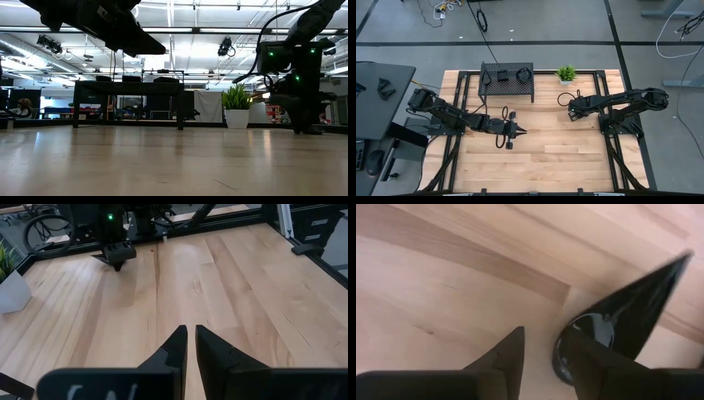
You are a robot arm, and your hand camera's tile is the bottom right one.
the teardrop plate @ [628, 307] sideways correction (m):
right: 0.040
